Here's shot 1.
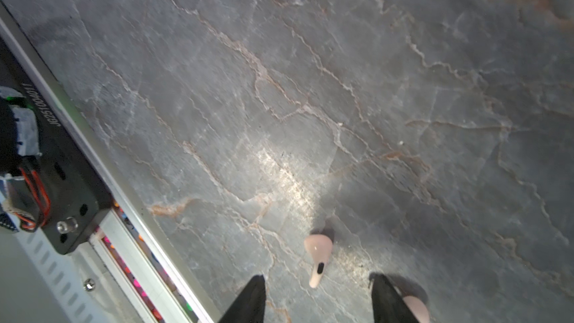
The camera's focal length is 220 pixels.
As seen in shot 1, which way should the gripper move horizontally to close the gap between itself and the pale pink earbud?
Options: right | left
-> right
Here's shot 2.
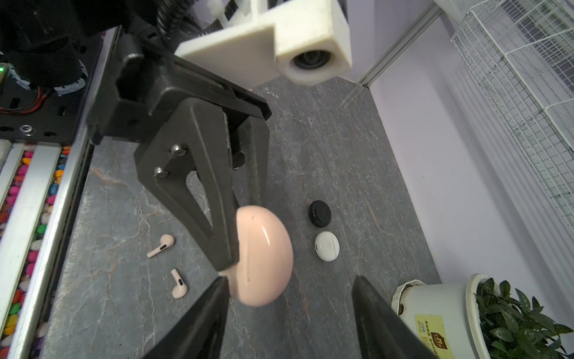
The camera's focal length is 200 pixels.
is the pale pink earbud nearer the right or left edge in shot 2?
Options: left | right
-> left
